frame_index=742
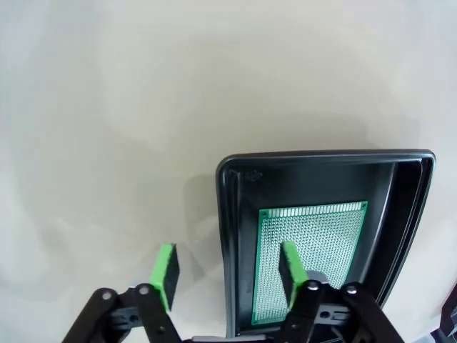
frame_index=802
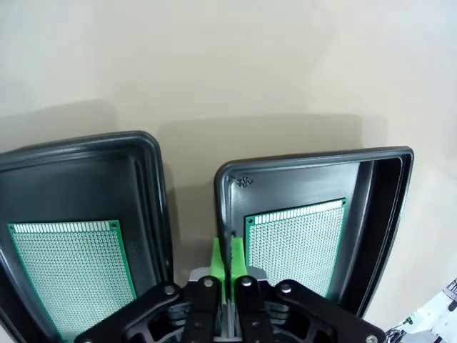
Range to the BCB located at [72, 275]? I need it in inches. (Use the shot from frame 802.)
5.5 in or so.

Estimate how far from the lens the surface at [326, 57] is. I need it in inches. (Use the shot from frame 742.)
I'd say 5.1 in.

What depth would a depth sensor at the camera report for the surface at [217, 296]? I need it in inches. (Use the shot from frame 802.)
The surface at [217, 296] sits about 3.9 in away.

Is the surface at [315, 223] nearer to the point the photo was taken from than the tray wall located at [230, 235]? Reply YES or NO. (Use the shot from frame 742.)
NO

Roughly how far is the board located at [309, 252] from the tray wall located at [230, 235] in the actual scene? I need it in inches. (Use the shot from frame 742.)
About 3.1 in apart.

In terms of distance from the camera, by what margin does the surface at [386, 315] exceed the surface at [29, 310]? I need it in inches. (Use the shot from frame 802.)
It's 6.3 in deeper.

